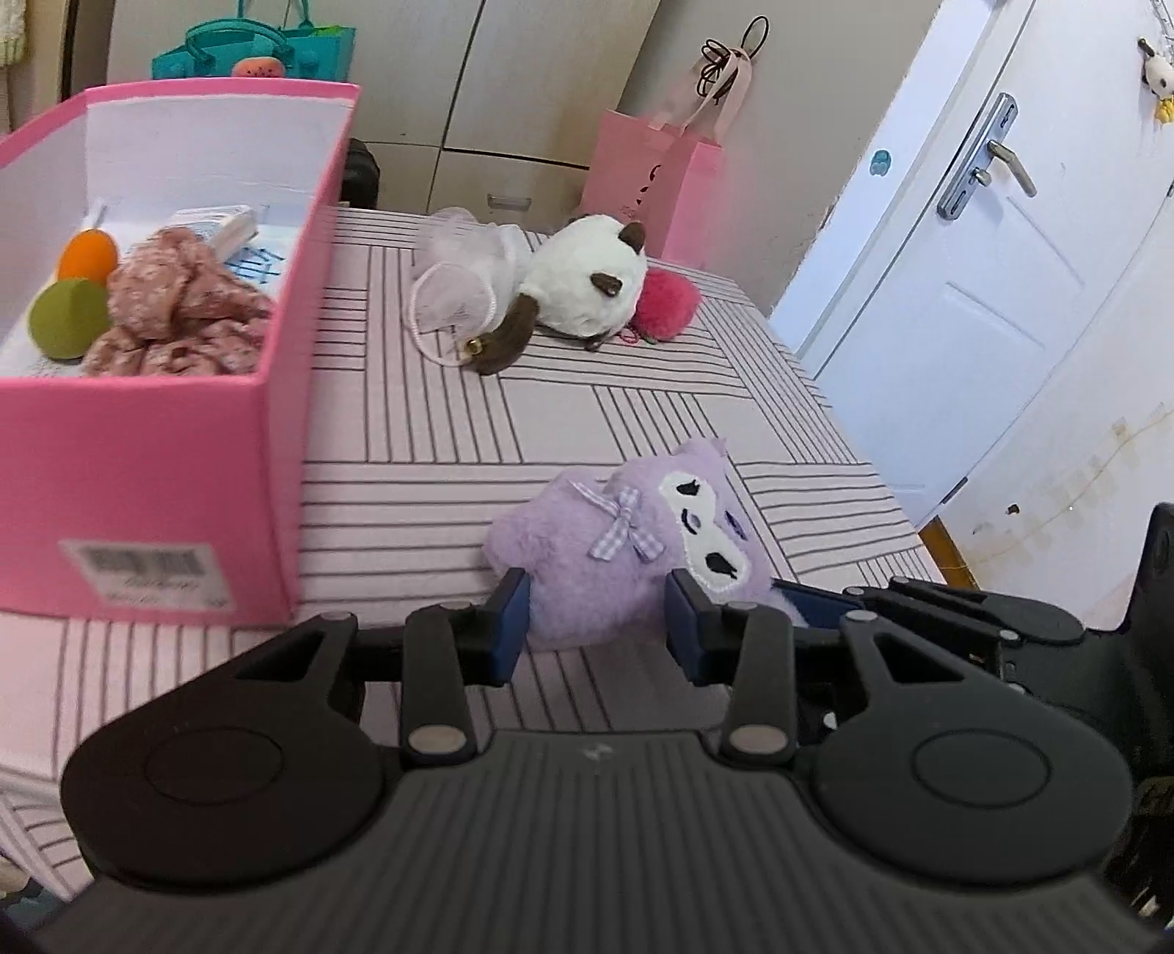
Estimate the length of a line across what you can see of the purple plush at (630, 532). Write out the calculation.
Actual size ≈ 5.8 cm
Endpoints: (616, 471), (655, 637)
Size in the image = √((655 − 616)² + (637 − 471)²) = 171 px
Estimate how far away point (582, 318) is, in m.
0.313
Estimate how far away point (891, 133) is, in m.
0.507
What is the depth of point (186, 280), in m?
0.162
